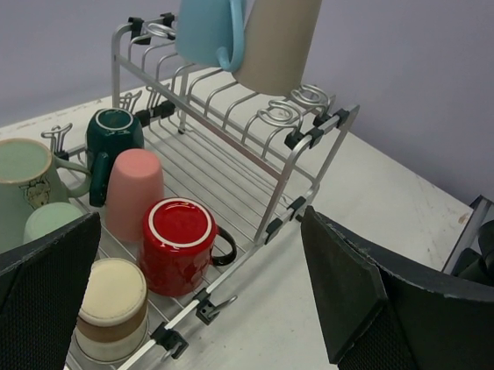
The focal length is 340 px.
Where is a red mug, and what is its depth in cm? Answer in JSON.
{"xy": [181, 244], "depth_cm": 35.5}
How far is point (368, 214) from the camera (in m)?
0.642
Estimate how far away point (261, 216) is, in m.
0.579
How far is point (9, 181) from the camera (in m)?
0.339
